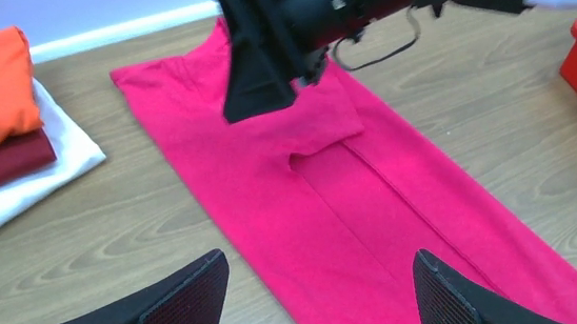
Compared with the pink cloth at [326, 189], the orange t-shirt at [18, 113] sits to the left in the photo.
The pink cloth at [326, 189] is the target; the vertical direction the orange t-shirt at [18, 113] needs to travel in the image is down.
